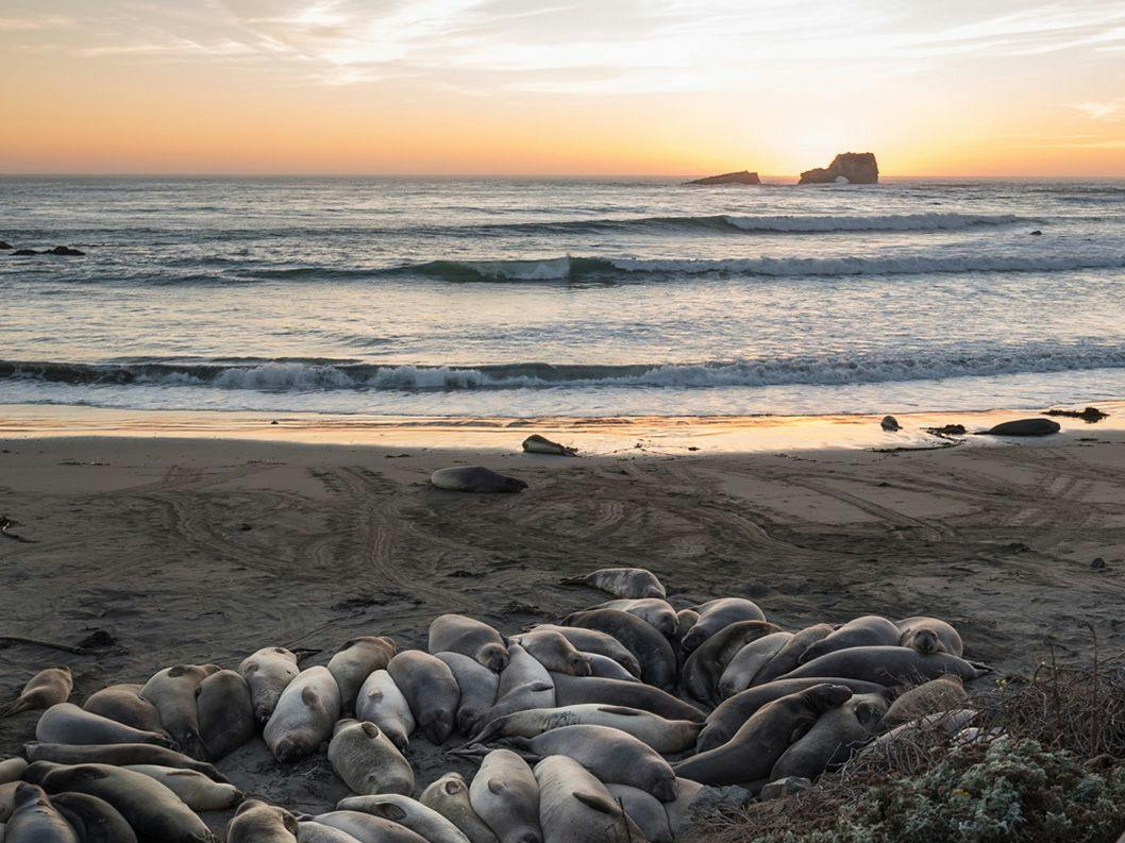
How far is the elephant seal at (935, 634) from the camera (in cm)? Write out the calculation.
Opposite edges: (900, 633), (962, 638)
Physical size ≈ 34.9 cm
Size in the image = √((962 − 900)² + (638 − 633)²) = 62 px
Focal length ≈ 1260 px
Depth = focal length × physical size / size in the image = 1260 × 34.9 / 62 = 709.3 cm
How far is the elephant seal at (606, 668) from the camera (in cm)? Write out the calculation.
Opposite edges: (581, 653), (639, 679)
Physical size ≈ 35.7 cm
Size in the image = √((639 − 581)² + (679 − 653)²) = 64 px
Depth = focal length × physical size / size in the image = 1260 × 35.7 / 64 = 702.8 cm
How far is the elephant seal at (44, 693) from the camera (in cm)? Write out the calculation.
Opposite edges: (7, 708), (73, 683)
Physical size ≈ 37.4 cm
Size in the image = √((73 − 7)² + (708 − 683)²) = 71 px
Depth = focal length × physical size / size in the image = 1260 × 37.4 / 71 = 663.7 cm
